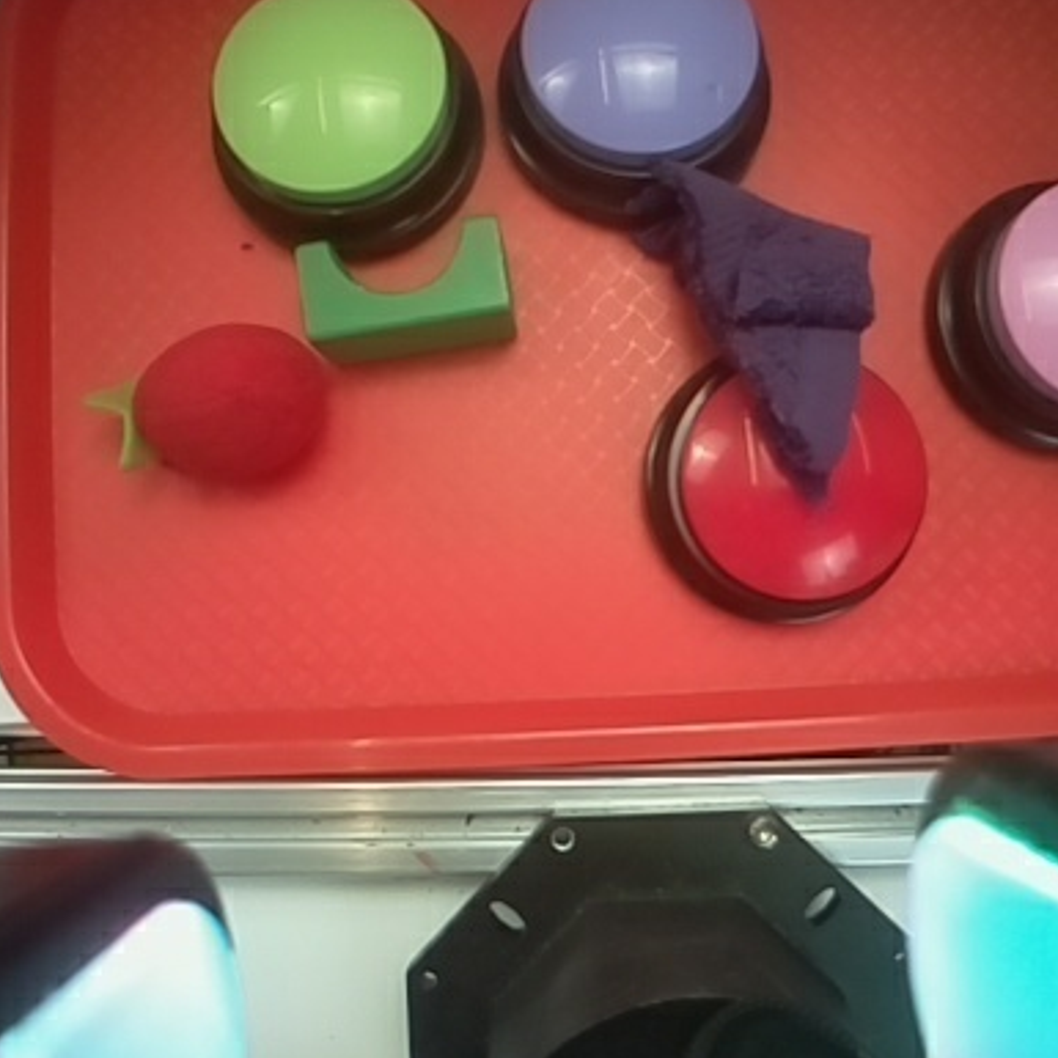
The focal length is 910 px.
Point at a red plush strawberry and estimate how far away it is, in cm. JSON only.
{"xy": [234, 402], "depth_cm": 24.8}
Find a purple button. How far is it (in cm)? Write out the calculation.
Position in the image: (636, 50)
Edges: (516, 97), (754, 21)
Size in the image = sqrt((754 - 516)^2 + (97 - 21)^2) = 250 px
Actual size: about 7.4 cm
Distance = focal length * actual size / size in the image = 910 * 7.4 / 250 = 26.9 cm
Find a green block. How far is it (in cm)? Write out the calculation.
Position in the image: (413, 306)
Edges: (304, 309), (508, 276)
Size in the image = sqrt((508 - 304)^2 + (309 - 276)^2) = 207 px
Actual size: about 5.9 cm
Distance = focal length * actual size / size in the image = 910 * 5.9 / 207 = 25.9 cm
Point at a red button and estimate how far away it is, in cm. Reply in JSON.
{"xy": [787, 493], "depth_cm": 25.5}
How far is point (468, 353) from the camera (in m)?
0.286
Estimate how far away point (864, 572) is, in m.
0.261
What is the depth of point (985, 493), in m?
0.289
